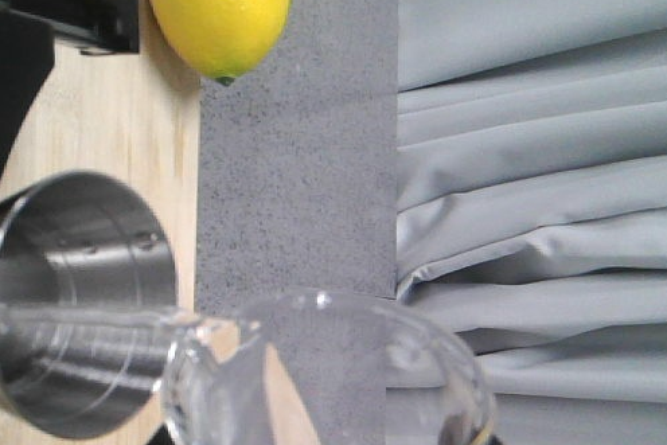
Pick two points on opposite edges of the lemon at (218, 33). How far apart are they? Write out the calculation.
Physical size ~ 5.1 cm
Edges: (164, 33), (280, 33)
Size in pixels = 280 - 164 = 116 px
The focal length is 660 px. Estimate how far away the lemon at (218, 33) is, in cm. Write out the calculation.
Depth = focal length * physical size / size in pixels = 660 * 5.1 / 116 = 29.0 cm
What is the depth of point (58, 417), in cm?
12.1
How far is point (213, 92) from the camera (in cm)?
37.9
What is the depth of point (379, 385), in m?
0.12
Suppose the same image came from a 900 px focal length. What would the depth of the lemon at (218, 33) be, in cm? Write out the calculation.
Depth = focal length * physical size / size in pixels = 900 * 5.1 / 116 = 39.6 cm
